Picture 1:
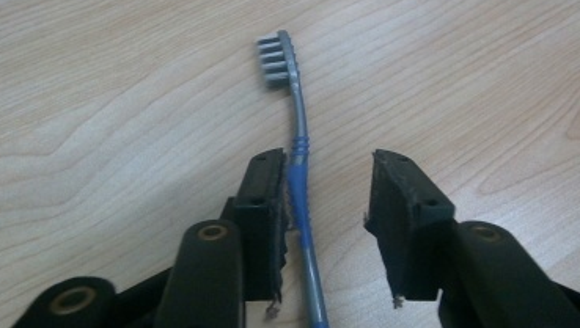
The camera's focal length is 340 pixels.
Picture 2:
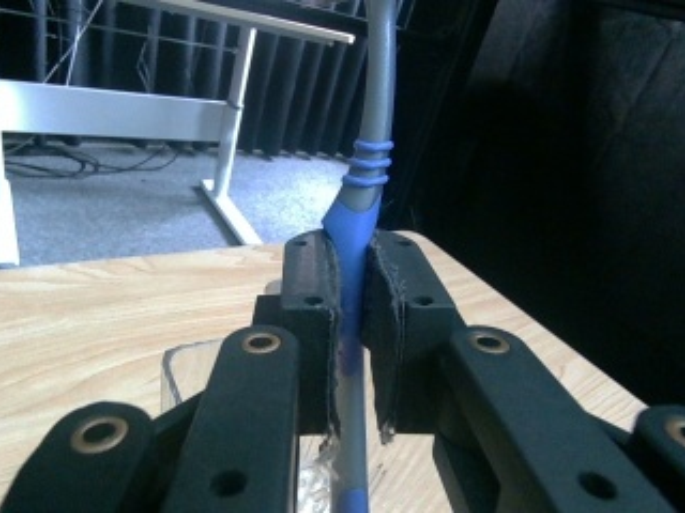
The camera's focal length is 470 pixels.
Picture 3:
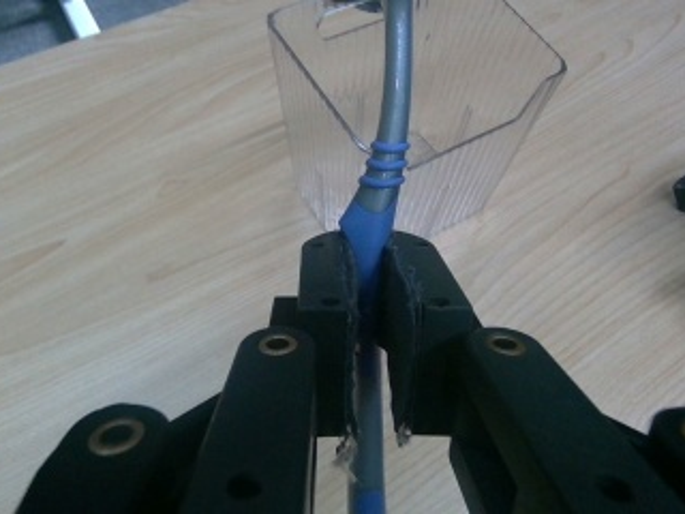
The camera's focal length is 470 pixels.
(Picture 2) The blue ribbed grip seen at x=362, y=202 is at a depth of 10.1 centimetres.
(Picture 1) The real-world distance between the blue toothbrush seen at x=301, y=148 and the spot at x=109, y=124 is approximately 9.3 centimetres.
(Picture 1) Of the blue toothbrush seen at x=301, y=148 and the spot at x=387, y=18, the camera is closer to the blue toothbrush seen at x=301, y=148.
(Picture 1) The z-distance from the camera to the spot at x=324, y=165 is 16.5 centimetres.
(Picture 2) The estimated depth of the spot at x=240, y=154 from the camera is 231.9 centimetres.
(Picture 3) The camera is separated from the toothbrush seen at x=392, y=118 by 9.6 centimetres.
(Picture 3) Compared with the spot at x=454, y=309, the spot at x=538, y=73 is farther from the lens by 14.5 centimetres.
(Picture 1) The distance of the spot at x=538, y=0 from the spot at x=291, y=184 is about 17.7 centimetres.
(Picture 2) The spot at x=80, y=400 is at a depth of 26.4 centimetres.
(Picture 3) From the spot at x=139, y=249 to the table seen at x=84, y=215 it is 4.8 centimetres.
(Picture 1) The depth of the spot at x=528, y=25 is 18.6 centimetres.
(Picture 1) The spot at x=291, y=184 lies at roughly 15.2 centimetres from the camera.
